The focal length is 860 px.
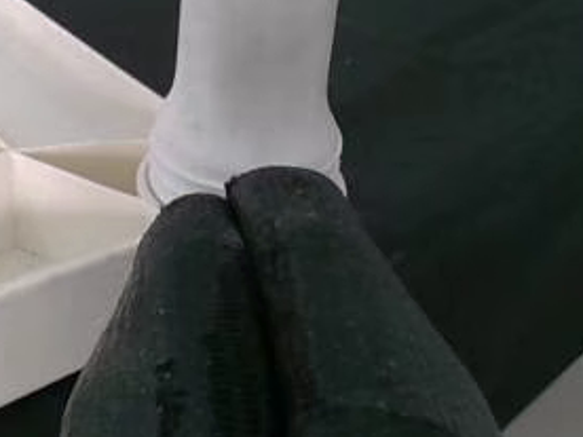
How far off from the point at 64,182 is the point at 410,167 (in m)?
0.159

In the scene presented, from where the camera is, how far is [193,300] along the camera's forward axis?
72 mm

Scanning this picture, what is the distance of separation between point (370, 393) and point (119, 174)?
179 millimetres

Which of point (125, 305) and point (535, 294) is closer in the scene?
point (125, 305)

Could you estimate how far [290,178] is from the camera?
0.092 m

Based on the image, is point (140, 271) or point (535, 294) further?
point (535, 294)

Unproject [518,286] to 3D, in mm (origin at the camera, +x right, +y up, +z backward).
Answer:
(90, -26, -364)

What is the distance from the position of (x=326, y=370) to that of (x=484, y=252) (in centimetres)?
27.9

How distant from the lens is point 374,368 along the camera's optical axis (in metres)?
0.066

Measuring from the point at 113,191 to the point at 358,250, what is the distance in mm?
148

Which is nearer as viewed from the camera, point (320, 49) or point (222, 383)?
point (222, 383)

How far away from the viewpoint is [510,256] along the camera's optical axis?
352 mm

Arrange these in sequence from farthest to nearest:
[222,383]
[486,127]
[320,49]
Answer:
[486,127], [320,49], [222,383]

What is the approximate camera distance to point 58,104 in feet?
0.968

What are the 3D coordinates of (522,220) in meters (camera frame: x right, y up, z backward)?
(0.090, 0.000, -0.353)

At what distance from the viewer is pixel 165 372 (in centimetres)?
6.6

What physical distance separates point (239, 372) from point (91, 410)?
12mm

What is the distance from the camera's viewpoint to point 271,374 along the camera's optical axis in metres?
0.069

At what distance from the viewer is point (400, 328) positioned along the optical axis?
0.070 meters

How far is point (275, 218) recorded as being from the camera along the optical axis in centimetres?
8.3

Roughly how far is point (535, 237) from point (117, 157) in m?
0.197

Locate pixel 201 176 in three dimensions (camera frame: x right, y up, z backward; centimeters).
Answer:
(-2.2, 1.1, -21.6)

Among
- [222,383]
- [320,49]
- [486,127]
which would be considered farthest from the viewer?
[486,127]
